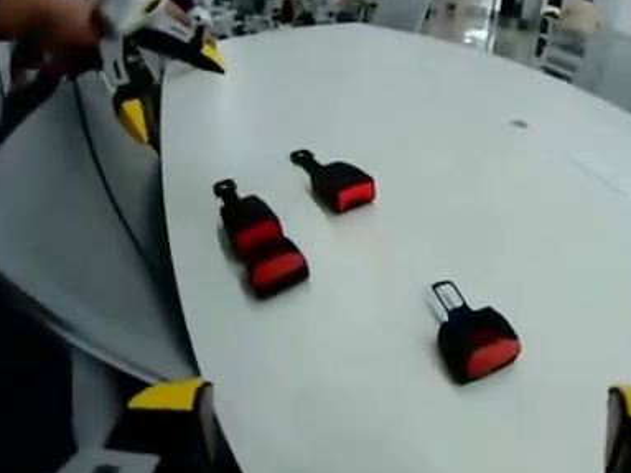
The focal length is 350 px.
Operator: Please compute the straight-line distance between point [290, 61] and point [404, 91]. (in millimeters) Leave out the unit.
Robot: 464
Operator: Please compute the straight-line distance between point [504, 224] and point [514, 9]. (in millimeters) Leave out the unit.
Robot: 5619
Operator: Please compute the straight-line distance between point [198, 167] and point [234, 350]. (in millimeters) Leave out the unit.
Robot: 315
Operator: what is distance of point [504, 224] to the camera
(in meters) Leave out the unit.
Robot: 0.334
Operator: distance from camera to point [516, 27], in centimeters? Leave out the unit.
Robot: 392.3
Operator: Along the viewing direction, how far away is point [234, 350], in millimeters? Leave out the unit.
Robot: 256
